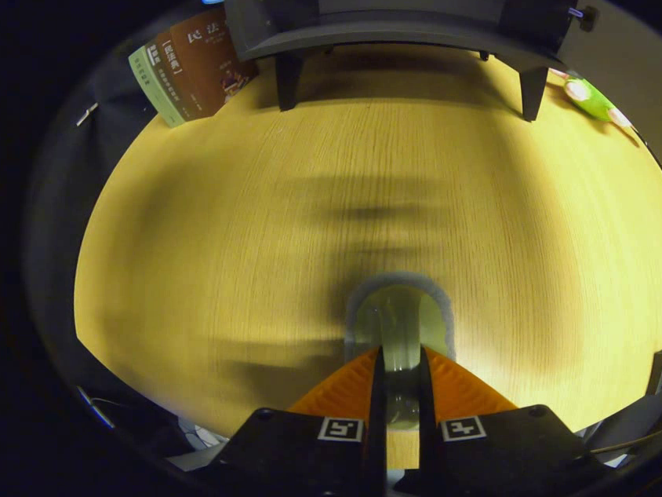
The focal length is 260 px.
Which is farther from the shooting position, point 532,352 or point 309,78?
point 309,78

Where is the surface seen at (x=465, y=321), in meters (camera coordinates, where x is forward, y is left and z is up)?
(0.145, -0.085, -0.056)

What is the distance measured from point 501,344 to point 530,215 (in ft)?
0.390

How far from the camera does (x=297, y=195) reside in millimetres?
207

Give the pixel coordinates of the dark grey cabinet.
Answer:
(396, 12)

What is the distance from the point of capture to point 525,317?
134 millimetres

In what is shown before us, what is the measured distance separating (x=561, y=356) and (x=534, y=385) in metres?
0.033

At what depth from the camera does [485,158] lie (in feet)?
0.601

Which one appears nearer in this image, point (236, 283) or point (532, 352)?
point (532, 352)

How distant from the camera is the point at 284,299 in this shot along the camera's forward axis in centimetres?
18.0

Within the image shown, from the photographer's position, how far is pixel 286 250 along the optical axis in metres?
0.192

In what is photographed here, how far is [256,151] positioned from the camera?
0.240m

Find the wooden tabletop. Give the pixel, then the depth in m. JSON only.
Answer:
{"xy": [223, 217], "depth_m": 0.219}

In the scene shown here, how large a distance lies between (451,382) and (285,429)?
0.252ft

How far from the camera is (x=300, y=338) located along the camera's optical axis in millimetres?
168

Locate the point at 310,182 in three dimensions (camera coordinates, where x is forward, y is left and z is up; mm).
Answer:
(209, 19, 62)

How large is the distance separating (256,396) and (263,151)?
24.6 centimetres

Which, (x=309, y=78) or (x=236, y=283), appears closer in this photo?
(x=236, y=283)

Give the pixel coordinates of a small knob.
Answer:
[586,15]

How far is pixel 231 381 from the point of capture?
0.170m
